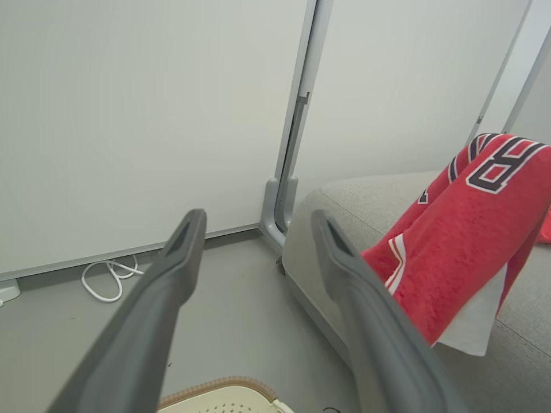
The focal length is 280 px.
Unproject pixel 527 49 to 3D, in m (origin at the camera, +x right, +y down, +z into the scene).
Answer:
(1.058, -0.658, 1.127)

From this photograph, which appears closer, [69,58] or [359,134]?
[69,58]

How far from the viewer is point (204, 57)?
1.929ft

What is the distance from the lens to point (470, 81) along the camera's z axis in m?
1.162

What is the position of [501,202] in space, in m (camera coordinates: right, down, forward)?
(0.164, -0.003, 0.203)

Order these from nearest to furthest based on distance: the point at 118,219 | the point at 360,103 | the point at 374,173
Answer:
the point at 118,219, the point at 360,103, the point at 374,173

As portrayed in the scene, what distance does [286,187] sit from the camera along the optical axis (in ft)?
2.990

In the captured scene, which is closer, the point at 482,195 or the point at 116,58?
the point at 482,195

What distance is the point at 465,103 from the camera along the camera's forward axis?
1221 millimetres

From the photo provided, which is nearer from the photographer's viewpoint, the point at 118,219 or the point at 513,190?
the point at 513,190

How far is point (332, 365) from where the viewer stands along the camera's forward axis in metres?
0.615

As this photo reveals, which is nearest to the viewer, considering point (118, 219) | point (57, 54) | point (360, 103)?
point (57, 54)

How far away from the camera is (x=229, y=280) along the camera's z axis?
784 millimetres

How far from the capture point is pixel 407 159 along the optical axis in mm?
1208

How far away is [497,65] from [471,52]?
26.9 centimetres

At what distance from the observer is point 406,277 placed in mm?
229

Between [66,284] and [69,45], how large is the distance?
1.796 ft

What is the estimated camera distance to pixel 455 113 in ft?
4.020

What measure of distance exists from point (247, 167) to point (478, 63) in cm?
108.6

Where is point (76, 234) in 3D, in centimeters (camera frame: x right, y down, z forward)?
(-45.5, 6.4, 62.2)

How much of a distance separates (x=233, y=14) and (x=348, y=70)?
1.242 feet

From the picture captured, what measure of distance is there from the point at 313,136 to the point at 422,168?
726mm

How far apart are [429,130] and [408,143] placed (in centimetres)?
12.3
